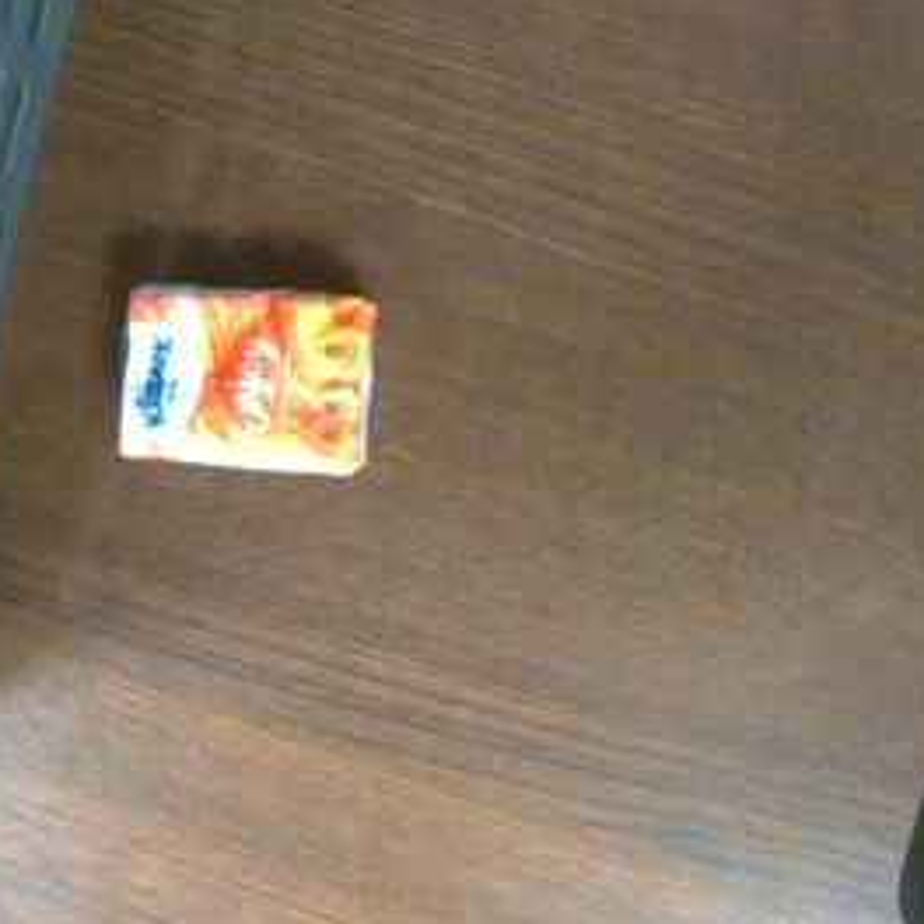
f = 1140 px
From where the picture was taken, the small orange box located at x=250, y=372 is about 13.5 in away.
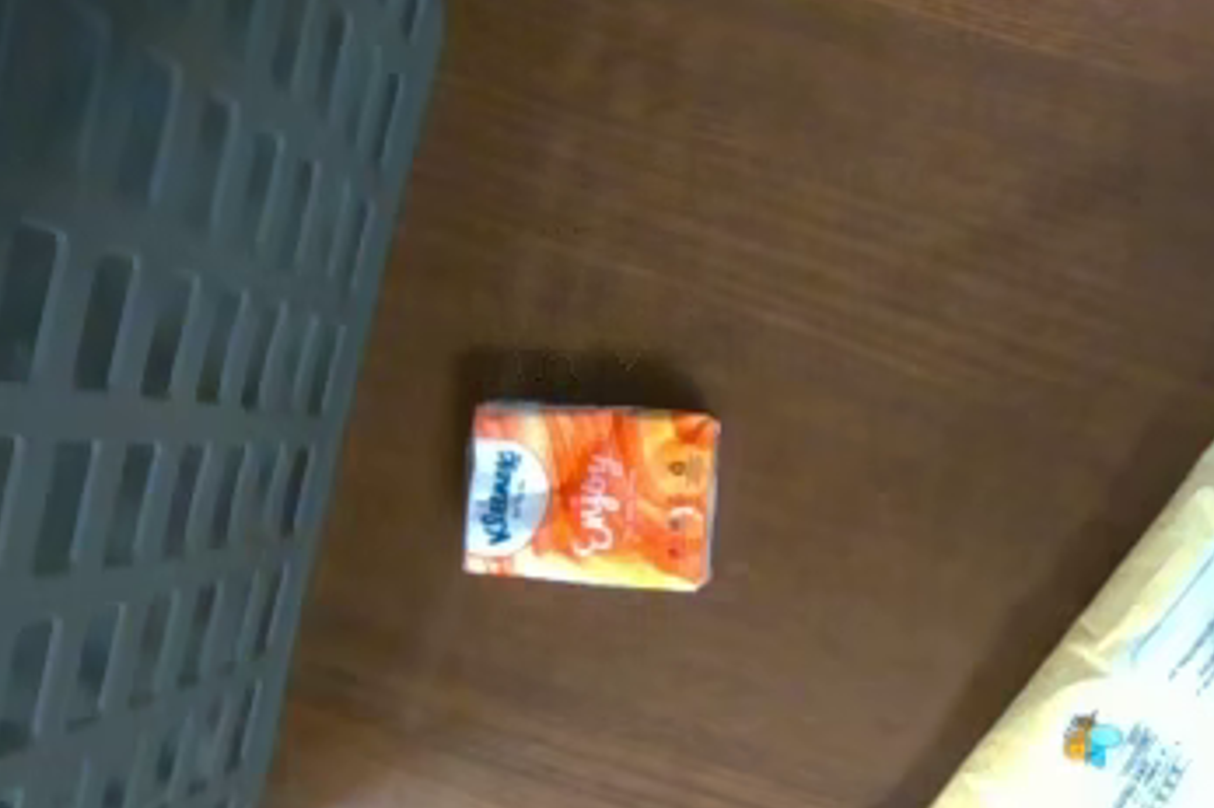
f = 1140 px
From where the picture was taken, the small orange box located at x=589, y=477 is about 13.5 in away.
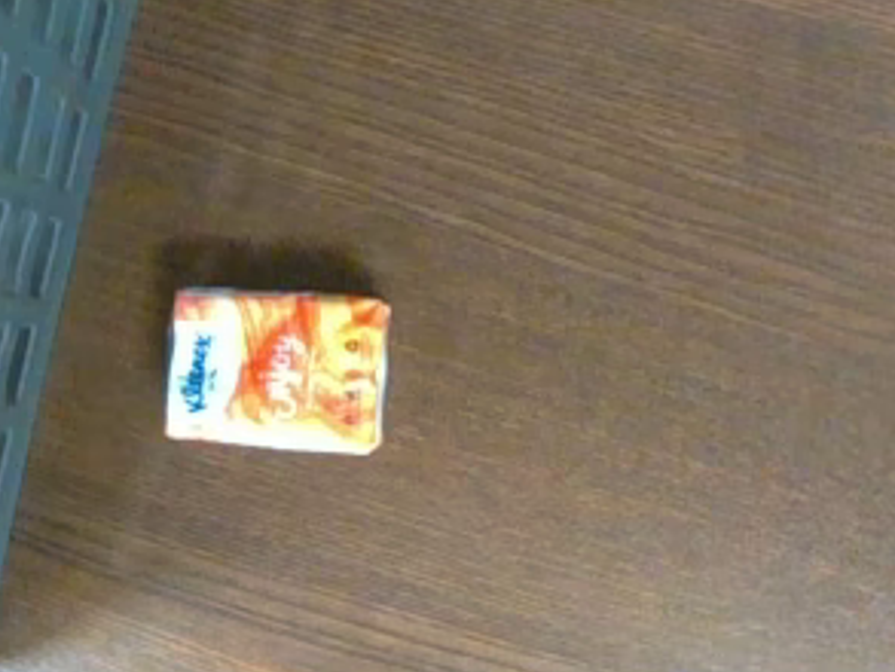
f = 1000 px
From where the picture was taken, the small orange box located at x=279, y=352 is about 13.5 in away.
